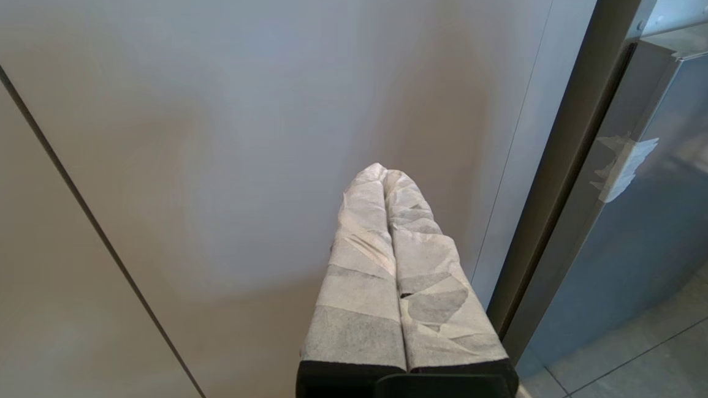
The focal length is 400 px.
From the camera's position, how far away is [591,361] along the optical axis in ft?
3.21

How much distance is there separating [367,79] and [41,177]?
0.28m

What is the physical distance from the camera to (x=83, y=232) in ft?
1.13

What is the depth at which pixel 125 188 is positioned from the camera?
0.34 m

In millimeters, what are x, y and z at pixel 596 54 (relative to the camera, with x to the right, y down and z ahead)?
(290, -174, 480)

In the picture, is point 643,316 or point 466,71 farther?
point 643,316

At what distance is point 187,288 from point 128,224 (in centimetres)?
11.2

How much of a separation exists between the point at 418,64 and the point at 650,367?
103.2 cm

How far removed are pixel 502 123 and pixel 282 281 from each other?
1.081ft

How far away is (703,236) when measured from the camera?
32.92 inches

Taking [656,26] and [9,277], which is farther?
[656,26]

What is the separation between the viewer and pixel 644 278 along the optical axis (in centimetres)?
84.5

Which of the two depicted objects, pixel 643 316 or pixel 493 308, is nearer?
pixel 493 308

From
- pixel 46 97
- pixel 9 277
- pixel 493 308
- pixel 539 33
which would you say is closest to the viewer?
pixel 46 97

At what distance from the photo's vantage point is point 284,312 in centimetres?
53.3

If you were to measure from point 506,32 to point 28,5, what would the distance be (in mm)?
388

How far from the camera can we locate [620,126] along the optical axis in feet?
1.59

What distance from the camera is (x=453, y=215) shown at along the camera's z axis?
22.01 inches

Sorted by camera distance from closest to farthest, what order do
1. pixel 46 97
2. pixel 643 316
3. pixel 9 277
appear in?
1. pixel 46 97
2. pixel 9 277
3. pixel 643 316

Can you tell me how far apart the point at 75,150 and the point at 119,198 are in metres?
0.06

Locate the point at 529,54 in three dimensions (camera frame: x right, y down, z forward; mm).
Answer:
(190, -156, 435)

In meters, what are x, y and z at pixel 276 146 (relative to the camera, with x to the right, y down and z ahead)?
(-0.072, -0.049, 0.371)

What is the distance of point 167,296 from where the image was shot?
17.00 inches
